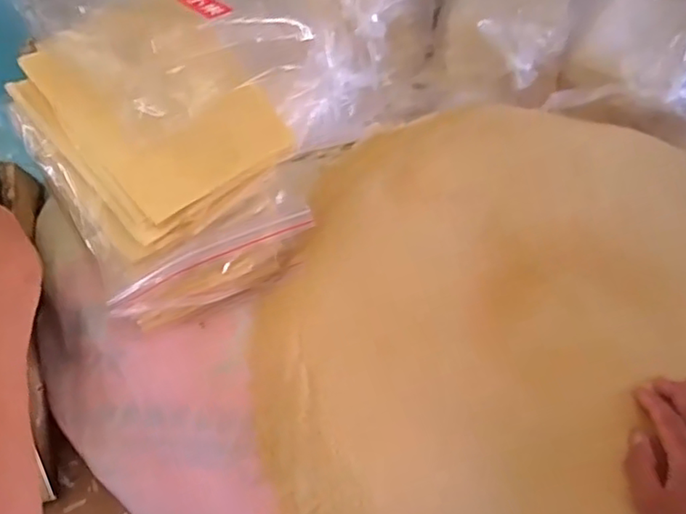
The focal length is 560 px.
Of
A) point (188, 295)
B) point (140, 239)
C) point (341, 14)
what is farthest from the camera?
point (341, 14)

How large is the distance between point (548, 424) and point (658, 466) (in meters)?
0.088

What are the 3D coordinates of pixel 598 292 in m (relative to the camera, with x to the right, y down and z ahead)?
(0.245, 0.038, 0.547)

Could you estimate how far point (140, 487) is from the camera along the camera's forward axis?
43.9cm

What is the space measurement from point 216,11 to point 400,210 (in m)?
0.235

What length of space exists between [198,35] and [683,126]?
517mm

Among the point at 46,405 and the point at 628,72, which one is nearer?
the point at 46,405

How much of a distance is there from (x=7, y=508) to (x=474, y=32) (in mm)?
639

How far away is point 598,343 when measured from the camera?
52.2 centimetres

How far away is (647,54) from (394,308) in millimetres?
404

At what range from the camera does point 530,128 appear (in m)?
0.675

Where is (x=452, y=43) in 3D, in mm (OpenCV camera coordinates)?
(125, -240, 704)

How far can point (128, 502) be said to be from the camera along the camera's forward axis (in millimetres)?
439

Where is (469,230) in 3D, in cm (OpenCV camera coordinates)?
(11.9, -2.1, 54.7)

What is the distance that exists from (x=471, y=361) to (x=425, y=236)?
123 mm

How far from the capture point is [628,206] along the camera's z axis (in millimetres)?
581

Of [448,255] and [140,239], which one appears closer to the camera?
[140,239]

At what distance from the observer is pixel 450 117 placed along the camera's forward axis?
27.25 inches

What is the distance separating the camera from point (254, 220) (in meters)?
0.528

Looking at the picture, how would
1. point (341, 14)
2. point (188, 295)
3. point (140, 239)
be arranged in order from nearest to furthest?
point (140, 239)
point (188, 295)
point (341, 14)

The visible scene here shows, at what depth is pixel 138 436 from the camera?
0.461 meters

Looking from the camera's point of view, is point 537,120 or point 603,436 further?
point 537,120

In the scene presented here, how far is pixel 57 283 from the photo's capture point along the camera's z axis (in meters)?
0.532
